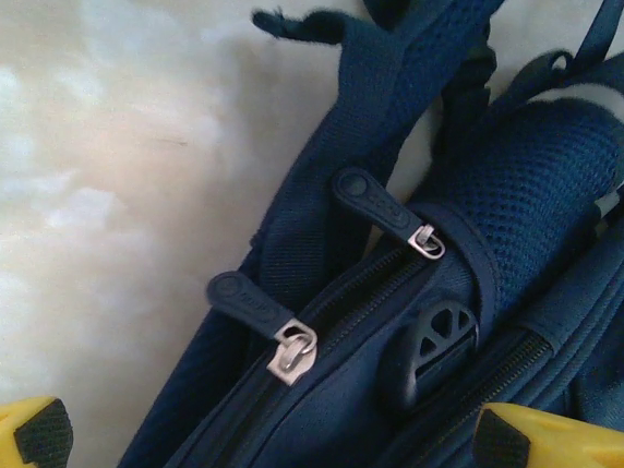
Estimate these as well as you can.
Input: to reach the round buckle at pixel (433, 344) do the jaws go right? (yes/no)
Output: Yes
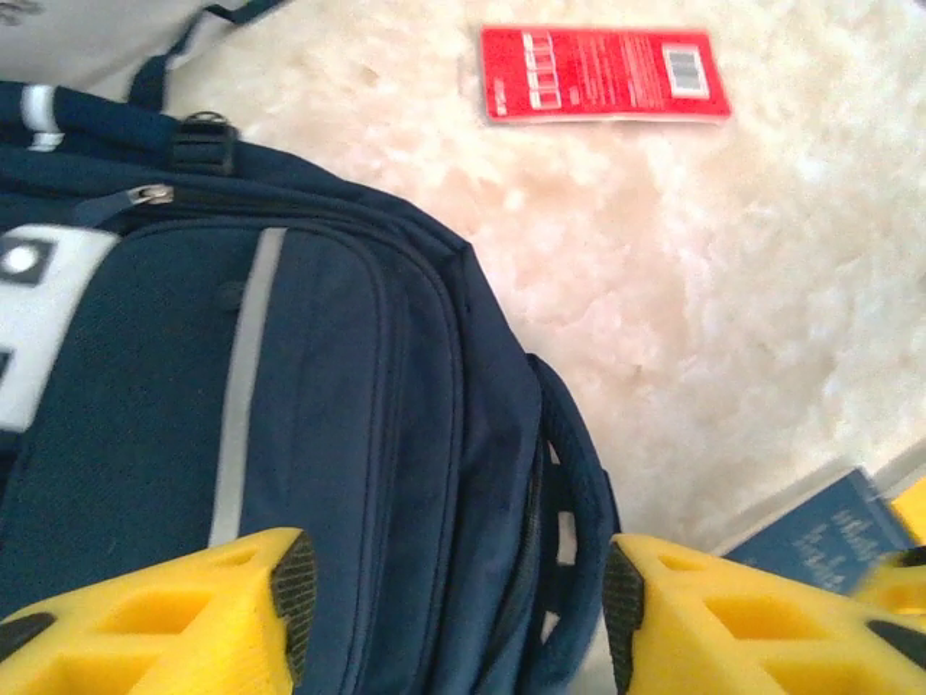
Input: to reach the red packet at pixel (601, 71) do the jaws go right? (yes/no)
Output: Yes
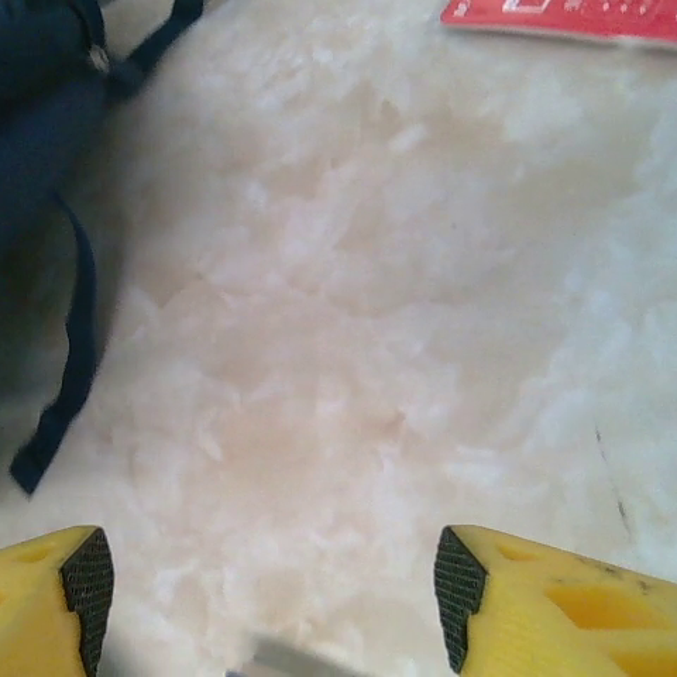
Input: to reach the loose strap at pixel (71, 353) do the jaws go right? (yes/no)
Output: No
